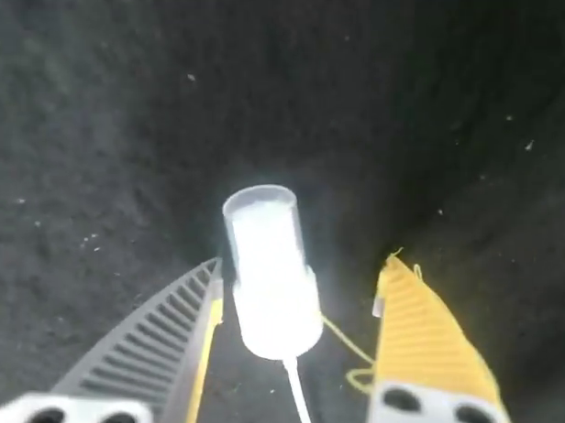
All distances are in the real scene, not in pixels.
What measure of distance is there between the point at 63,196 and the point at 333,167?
70 mm

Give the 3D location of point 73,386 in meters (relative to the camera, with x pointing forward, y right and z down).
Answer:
(0.080, -0.040, 0.034)

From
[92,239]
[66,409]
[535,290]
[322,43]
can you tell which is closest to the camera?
[66,409]

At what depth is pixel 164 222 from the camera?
11.1cm

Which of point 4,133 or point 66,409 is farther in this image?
point 4,133

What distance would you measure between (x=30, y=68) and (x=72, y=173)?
26 mm

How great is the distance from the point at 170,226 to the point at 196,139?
0.087 feet

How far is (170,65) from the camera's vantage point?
0.09m

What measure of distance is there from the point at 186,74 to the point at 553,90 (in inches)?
3.53

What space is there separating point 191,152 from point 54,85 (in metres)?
0.03

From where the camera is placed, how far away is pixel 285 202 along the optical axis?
10.9cm

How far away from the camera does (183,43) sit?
8.9cm

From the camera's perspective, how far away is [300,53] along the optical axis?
9.2 centimetres

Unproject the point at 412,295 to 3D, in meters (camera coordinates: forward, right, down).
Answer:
(0.109, 0.033, 0.022)

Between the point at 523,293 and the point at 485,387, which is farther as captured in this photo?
the point at 523,293

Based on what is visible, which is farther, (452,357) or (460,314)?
(460,314)

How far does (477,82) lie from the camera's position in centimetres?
10.2

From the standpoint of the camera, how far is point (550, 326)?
15.1 cm

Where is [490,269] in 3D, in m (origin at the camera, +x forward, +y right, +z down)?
(0.133, 0.065, 0.018)

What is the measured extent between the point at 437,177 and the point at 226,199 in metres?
0.06

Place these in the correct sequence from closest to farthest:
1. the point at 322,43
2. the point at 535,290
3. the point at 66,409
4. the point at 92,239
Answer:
the point at 66,409 → the point at 322,43 → the point at 92,239 → the point at 535,290

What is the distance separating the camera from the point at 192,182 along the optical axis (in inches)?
4.19

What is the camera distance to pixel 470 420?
75 mm
